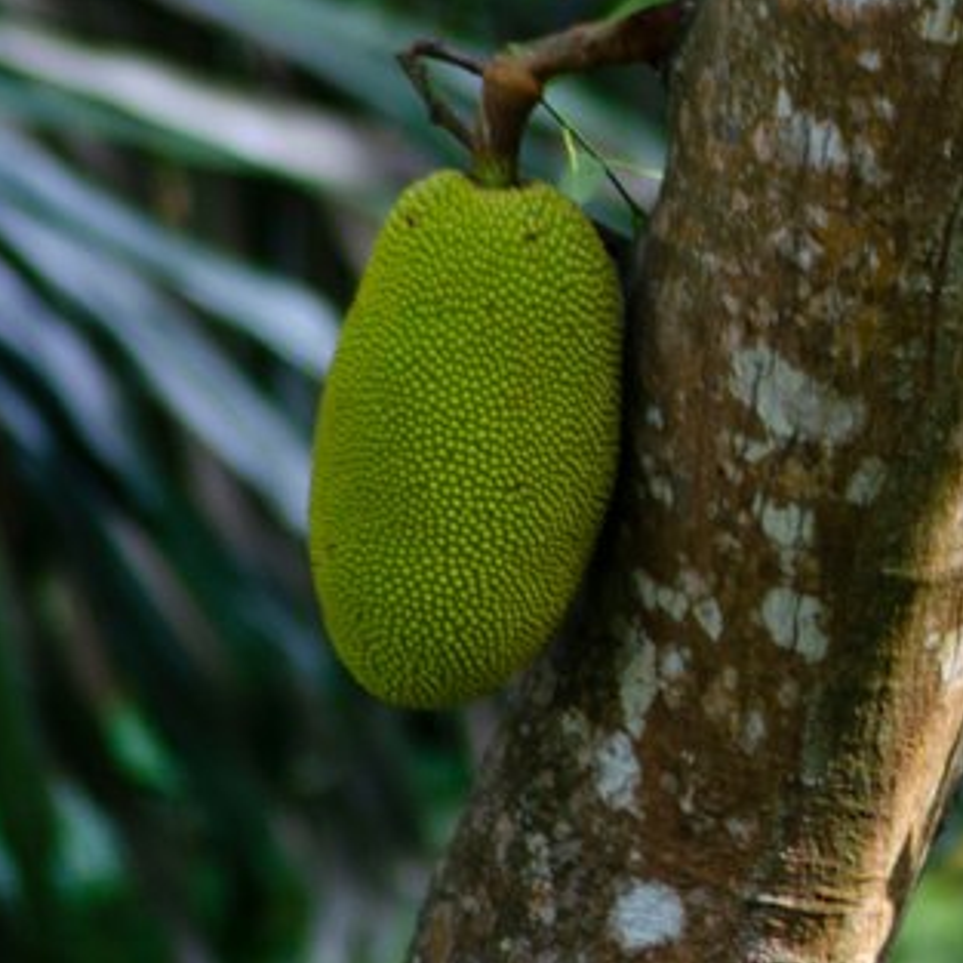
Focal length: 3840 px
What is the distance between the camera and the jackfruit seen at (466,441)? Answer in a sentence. The depth is 219 cm.
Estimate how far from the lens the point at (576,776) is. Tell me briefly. Roughly 217 cm from the viewpoint.
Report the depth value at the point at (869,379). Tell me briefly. Depth: 206 cm.
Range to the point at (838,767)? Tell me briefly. About 216 cm from the camera.
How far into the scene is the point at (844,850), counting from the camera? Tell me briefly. Somewhere near 217 cm.
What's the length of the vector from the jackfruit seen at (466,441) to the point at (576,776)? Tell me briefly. Somewhere around 20 cm.
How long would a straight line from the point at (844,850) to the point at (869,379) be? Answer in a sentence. They're about 29 cm apart.
